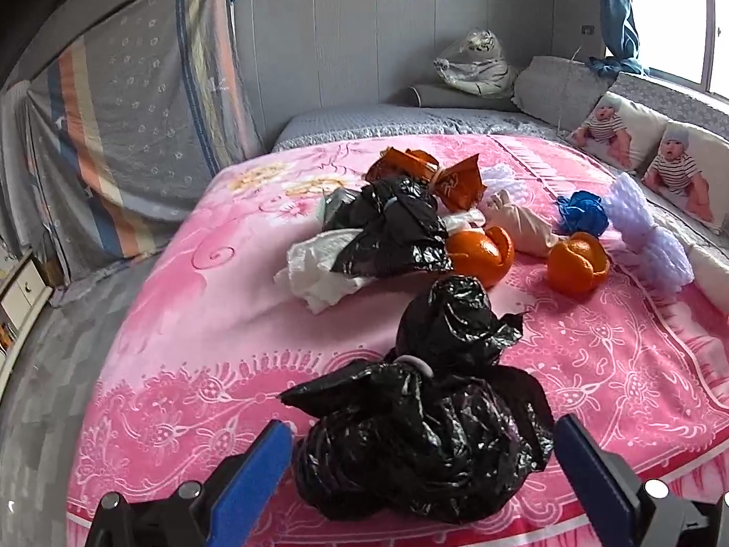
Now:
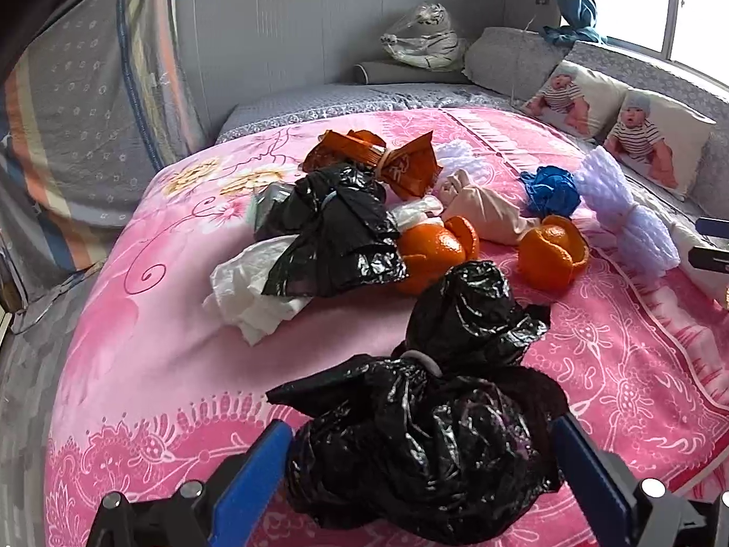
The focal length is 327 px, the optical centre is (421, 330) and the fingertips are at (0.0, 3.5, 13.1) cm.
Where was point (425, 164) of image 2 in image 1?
[472, 182]
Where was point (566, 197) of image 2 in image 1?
[594, 218]
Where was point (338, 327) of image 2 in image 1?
[390, 306]
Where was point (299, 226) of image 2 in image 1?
[364, 222]
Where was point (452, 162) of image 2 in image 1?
[495, 183]
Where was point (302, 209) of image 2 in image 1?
[367, 209]
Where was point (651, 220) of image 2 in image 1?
[669, 240]
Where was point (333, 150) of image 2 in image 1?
[394, 164]
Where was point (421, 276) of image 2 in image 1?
[464, 271]
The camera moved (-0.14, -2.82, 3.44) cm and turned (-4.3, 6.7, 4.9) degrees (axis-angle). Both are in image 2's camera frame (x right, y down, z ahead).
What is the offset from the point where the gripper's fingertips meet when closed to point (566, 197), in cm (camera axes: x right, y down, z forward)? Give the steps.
In image 1: (594, 218)
Lens distortion: too large to triangulate
Depth ~ 26.8 cm
Right of the camera ~ 13.6 cm
Down from the camera ~ -12.5 cm
Offset = (right, down, depth) - fingertips = (13.6, -12.5, 26.8) - (0.0, 3.5, 13.1) = (13.6, -16.0, 13.7) cm
Between the fingers? no
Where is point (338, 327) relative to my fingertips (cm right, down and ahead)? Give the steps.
In image 1: (390, 306)
Lens distortion: small
Without the rotation = (390, 306) rotated by (4.3, -6.7, -4.9) degrees = (347, 285)
Disparity in y = 285 - 327 = -42 px
Pixels from centre = 285 - 330 = -45 px
Depth = (focal length * move down - pixels from centre * move ahead) / disparity = (327 * (-2.82) - (-45) * 3.44) / (-42) = (-922.14 - (-154.8)) / (-42) = -767.34 / (-42) = 18.3 cm
Right of the camera ~ -4.8 cm
Down from the camera ~ -0.2 cm
Offset = (right, down, depth) - fingertips = (-4.8, -0.2, 18.3) - (0.0, 3.5, 13.1) = (-4.8, -3.7, 5.2) cm
Between the fingers? no
